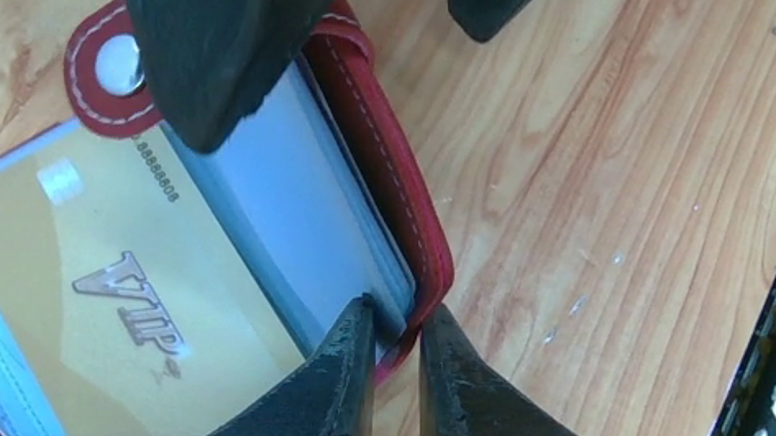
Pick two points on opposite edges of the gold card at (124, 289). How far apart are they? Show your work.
Physical span ~ 5.4 cm
Endpoints: (20, 349), (224, 233)
Span in pixels = sqrt((224 - 20)**2 + (349 - 233)**2) = 235 px
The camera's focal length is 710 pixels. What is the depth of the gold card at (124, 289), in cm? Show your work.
Distance = focal length * physical span / span in pixels = 710 * 5.4 / 235 = 16.3 cm
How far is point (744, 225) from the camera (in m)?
0.190
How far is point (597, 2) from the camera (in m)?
0.205
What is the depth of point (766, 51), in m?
0.203
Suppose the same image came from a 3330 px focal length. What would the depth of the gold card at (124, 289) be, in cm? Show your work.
Distance = focal length * physical span / span in pixels = 3330 * 5.4 / 235 = 76.5 cm
